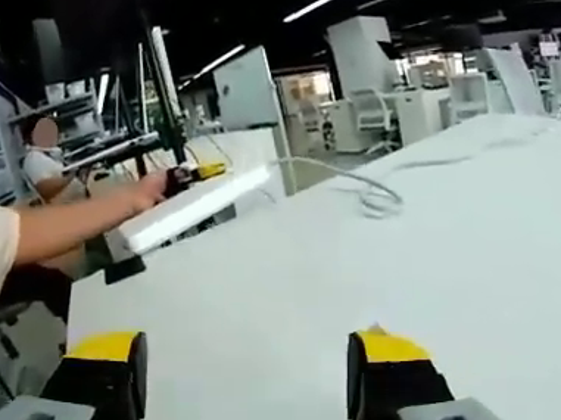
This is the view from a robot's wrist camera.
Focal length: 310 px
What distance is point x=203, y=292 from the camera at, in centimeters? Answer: Point x=203, y=292 sits about 25.3 centimeters away.
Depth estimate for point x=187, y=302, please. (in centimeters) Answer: It's 23.9 centimeters away.
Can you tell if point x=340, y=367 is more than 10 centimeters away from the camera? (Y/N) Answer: Y
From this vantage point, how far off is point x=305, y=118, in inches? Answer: Somewhere near 202.5 inches.
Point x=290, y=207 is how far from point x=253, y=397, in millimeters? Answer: I'd say 296 millimeters.
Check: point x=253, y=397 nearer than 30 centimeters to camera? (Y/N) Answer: Y
